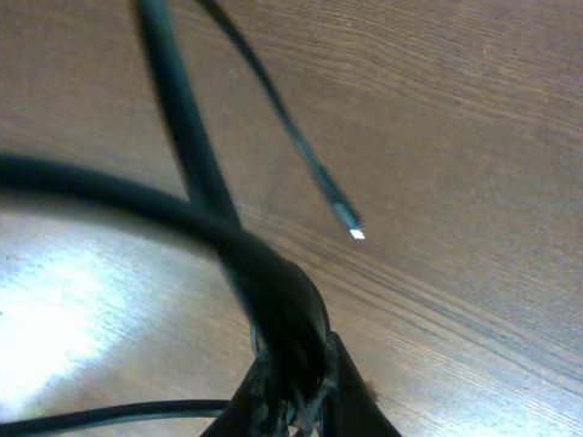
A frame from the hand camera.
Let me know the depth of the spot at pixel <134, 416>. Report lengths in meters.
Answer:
Roughly 0.404 m
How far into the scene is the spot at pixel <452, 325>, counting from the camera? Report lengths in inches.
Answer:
Roughly 12.3 in
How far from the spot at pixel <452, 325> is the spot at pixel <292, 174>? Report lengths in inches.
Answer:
Roughly 7.2 in
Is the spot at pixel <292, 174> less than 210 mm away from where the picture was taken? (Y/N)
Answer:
N
